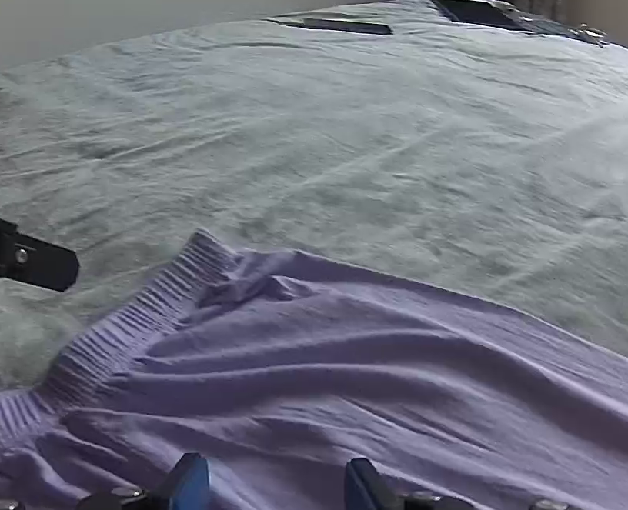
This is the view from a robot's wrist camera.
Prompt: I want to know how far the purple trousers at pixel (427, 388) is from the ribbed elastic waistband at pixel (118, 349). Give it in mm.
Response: That's roughly 126mm.

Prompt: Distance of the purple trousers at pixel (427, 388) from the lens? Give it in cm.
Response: Estimated at 21.6cm.

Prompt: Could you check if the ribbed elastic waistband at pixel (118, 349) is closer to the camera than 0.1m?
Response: nope

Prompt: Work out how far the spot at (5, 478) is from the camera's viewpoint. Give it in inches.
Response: It's 6.8in away.

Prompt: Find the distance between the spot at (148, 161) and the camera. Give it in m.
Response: Around 0.432m.

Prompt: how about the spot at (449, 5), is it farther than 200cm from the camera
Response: nope

